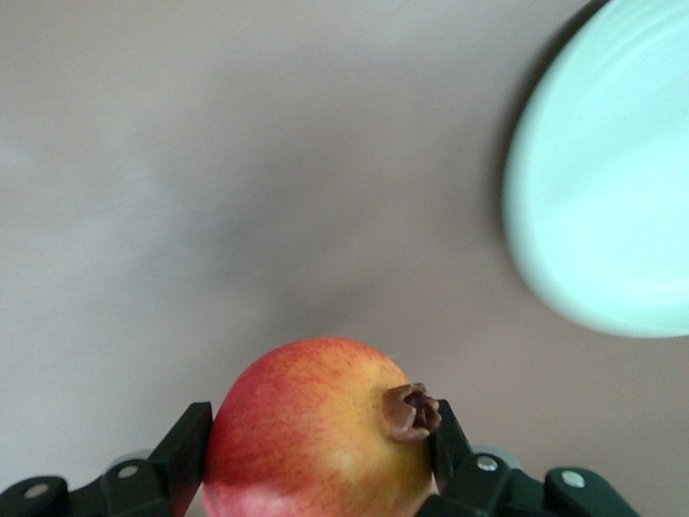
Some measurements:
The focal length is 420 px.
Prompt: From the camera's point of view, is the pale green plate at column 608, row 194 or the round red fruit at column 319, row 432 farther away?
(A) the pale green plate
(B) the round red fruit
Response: (A)

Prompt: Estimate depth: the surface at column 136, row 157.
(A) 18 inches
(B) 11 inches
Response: (B)

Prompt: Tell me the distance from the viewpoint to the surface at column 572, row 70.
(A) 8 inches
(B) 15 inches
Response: (A)

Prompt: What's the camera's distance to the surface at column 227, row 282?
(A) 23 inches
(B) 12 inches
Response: (B)

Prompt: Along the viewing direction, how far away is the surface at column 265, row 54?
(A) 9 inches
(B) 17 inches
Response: (A)

